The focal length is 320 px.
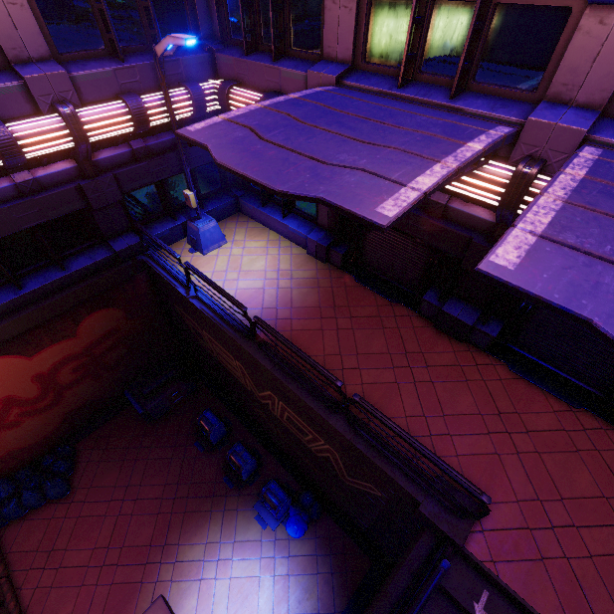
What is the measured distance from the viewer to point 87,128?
7.85 meters

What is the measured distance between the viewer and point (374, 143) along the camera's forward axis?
15.4 ft

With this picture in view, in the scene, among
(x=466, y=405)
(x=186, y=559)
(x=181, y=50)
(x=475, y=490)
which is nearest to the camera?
(x=475, y=490)

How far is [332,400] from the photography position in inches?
273

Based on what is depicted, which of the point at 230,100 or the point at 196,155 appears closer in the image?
the point at 230,100

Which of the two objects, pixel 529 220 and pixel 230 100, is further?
pixel 230 100

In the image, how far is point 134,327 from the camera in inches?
484

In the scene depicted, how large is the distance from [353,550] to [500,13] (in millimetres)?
13830

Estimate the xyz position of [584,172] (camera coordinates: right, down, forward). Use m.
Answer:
(3.56, -1.72, 4.03)

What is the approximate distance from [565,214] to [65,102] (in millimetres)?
10079

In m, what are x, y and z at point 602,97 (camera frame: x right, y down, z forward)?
(4.61, -3.28, 4.90)

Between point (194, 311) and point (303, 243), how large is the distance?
4487 mm

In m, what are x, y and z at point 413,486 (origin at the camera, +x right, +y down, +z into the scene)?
(2.05, 3.44, 6.15)

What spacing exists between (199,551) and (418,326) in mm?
9853

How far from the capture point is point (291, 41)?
328 inches

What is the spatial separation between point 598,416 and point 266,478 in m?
10.0

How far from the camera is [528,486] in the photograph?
21.1 ft

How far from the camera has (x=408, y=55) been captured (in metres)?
6.24

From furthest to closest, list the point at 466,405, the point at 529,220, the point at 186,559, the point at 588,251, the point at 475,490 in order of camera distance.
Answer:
the point at 186,559 > the point at 466,405 > the point at 475,490 > the point at 529,220 > the point at 588,251

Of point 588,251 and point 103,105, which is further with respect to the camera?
point 103,105

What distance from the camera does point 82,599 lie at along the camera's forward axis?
948 cm

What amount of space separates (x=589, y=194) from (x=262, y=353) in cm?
684

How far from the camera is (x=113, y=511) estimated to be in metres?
11.0
